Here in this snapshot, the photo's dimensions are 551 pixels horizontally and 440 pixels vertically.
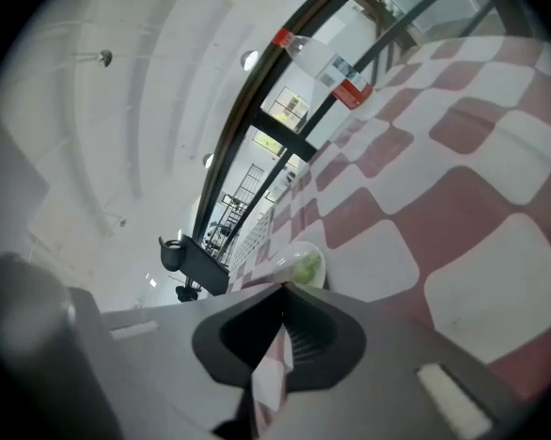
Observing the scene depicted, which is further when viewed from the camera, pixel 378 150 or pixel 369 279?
pixel 378 150

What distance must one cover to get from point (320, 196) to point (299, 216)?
67 mm

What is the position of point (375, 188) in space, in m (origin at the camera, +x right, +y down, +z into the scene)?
(0.124, -0.039, 0.151)

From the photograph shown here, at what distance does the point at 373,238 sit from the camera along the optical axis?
12.9 cm

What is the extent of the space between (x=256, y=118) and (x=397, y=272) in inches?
20.68

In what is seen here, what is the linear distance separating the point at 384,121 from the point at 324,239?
0.225 metres

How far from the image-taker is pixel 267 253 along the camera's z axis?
0.373 meters

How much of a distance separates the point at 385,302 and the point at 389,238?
0.194ft

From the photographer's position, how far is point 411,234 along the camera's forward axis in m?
0.094

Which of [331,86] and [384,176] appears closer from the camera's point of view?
[384,176]

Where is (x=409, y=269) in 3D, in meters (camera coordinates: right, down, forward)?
(0.107, 0.041, 0.084)

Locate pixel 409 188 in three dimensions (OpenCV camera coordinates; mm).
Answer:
(136, -32, 108)

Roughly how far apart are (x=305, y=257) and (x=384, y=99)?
1.141 feet

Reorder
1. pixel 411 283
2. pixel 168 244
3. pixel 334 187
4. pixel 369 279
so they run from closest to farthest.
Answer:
pixel 411 283 → pixel 369 279 → pixel 334 187 → pixel 168 244

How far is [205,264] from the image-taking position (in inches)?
32.24

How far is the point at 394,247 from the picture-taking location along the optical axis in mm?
104

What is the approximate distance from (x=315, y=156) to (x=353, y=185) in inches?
9.03

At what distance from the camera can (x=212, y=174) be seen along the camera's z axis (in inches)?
22.63

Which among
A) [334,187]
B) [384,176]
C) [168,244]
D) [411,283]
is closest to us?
[411,283]

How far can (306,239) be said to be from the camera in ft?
0.802

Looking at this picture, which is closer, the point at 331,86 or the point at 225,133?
the point at 331,86

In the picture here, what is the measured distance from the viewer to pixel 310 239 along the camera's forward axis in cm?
23.2

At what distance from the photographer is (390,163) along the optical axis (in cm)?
14.0
